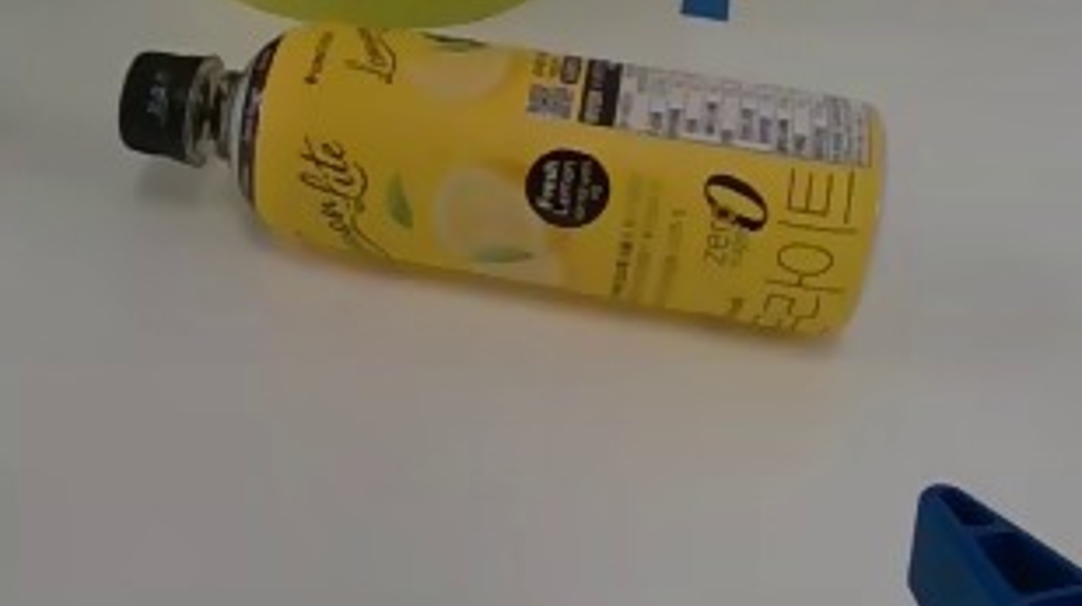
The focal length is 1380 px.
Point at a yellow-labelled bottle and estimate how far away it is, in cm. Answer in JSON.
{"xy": [579, 176], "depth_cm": 34.9}
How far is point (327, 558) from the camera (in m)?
0.303
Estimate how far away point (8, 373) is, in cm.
34.5
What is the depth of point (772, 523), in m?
0.320
